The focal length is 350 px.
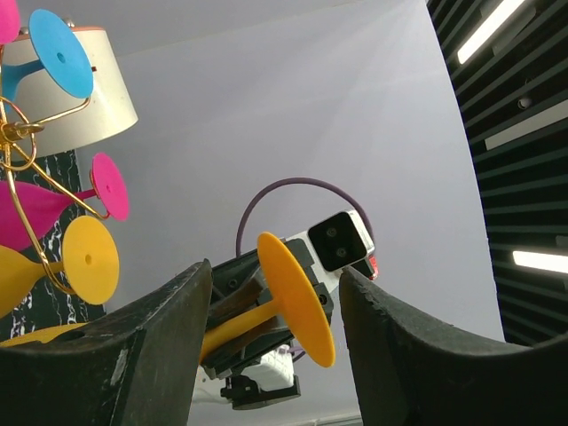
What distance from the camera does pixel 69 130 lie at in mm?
553

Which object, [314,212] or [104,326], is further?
[314,212]

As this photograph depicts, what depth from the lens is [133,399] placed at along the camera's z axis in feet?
0.205

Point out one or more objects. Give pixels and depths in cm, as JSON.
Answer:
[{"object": "foot disc", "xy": [297, 297], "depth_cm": 16.6}]

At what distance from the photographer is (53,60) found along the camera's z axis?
0.294 m

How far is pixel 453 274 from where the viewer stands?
0.811m

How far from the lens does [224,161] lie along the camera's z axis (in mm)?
884

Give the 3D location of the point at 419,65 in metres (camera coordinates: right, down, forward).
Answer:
(0.347, -0.367, 0.842)

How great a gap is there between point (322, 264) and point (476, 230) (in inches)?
26.28

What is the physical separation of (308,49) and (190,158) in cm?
41.3

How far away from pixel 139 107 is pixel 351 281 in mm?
947

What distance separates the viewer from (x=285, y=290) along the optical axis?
17.2cm

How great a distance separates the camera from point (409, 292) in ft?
2.693

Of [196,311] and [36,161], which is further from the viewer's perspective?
[36,161]

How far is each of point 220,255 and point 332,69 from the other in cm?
54.5

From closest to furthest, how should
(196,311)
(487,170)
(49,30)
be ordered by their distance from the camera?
(196,311) → (49,30) → (487,170)

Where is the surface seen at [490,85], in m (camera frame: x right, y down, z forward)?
(1.511, -0.922, 2.436)

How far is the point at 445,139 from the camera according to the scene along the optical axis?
81.5 cm
